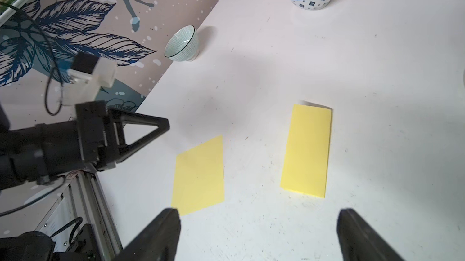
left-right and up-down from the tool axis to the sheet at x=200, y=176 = left: 4.2 inches / down: 8.1 inches
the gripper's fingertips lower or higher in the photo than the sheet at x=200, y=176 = lower
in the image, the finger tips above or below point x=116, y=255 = above
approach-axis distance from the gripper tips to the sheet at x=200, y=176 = 8.9 inches
